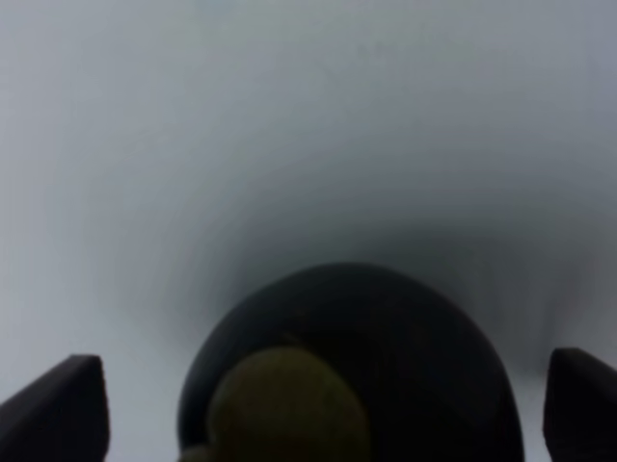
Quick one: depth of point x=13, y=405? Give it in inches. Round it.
Approx. 4 inches
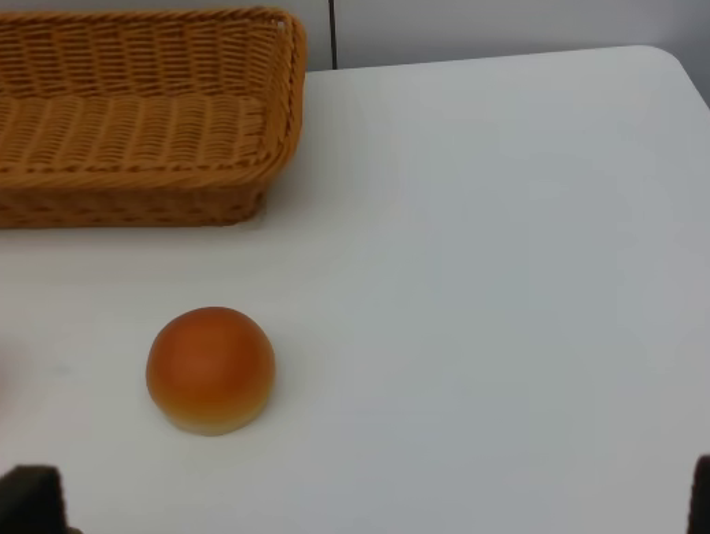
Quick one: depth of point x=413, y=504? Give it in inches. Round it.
Approx. 16 inches
